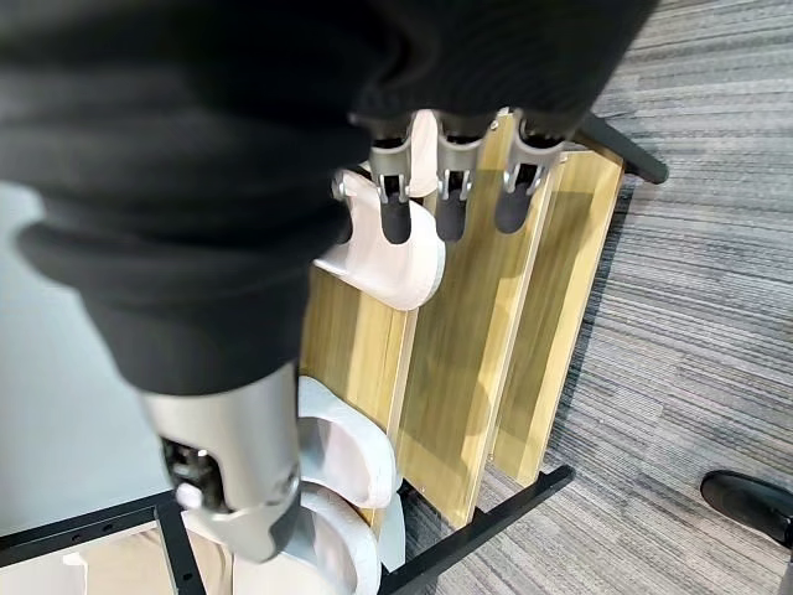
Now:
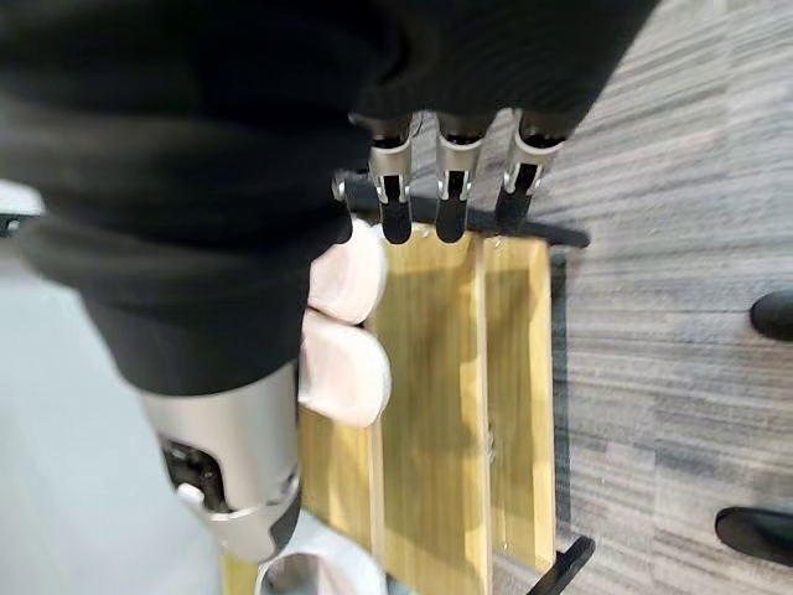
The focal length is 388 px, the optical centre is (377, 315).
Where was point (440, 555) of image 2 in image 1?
[436, 450]
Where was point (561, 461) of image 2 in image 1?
[566, 397]
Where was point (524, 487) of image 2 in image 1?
[525, 411]
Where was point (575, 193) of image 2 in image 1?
[666, 119]
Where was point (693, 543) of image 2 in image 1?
[673, 493]
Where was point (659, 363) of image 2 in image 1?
[699, 323]
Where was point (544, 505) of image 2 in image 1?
[540, 430]
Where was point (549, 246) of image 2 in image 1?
[622, 172]
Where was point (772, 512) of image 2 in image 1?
[764, 480]
